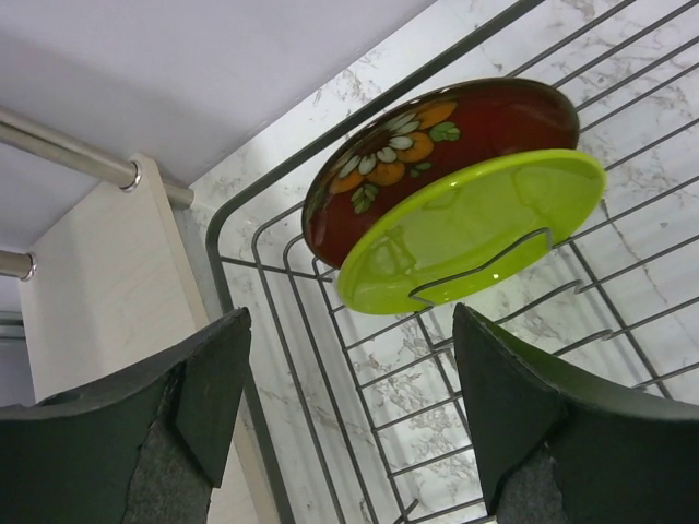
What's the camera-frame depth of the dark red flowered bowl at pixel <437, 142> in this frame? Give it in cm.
21.7
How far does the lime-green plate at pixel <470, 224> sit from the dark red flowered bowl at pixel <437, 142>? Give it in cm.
4.6
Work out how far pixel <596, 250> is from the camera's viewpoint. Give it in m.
0.277
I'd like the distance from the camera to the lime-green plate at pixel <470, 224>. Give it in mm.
206
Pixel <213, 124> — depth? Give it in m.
0.398
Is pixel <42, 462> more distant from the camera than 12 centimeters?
Nope.
